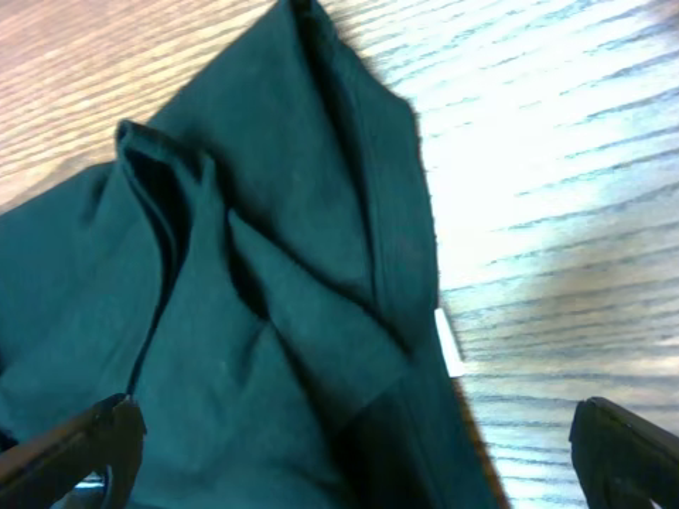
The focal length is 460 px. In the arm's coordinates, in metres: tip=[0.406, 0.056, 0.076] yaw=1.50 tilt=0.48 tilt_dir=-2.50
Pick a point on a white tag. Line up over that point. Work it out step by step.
White tag: pixel (443, 331)
Going straight down, the gripper lands at: (429, 330)
Gap right in the image ≈ 0.004 m
Gap up in the image ≈ -0.001 m
Image right, in the arm's axes = (cos(yaw), sin(yaw)) = (cos(1.50), sin(1.50)) = (0.071, 0.997)
Image up, in the arm's axes = (-sin(yaw), cos(yaw)) = (-0.997, 0.071)
Move = gap right × image right + gap up × image up = 0.004 × (0.071, 0.997) + (-0.001) × (-0.997, 0.071) = (0.001, 0.004) m
Goal = tip + move = (0.406, 0.056) + (0.001, 0.004) = (0.407, 0.060) m
Distance to move = √(0.001² + 0.004²) = 0.004 m
Lined up to begin with (within 0.02 m)? 0.004 < 0.02, so yes
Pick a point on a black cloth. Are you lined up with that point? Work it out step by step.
Black cloth: pixel (224, 241)
Going straight down, the gripper lands at: (429, 330)
Gap right in the image ≈ -0.085 m
Gap up in the image ≈ 0.032 m
Image right, in the arm's axes = (cos(yaw), sin(yaw)) = (cos(1.50), sin(1.50)) = (0.071, 0.997)
Image up, in the arm's axes = (-sin(yaw), cos(yaw)) = (-0.997, 0.071)
Move = gap right × image right + gap up × image up = -0.085 × (0.071, 0.997) + 0.032 × (-0.997, 0.071) = (-0.038, -0.082) m
Goal = tip + move = (0.406, 0.056) + (-0.038, -0.082) = (0.368, -0.026) m
Distance to move = √((-0.038)² + (-0.082)²) = 0.090 m
Lined up (within 0.02 m)? 0.090 ≥ 0.02, so no
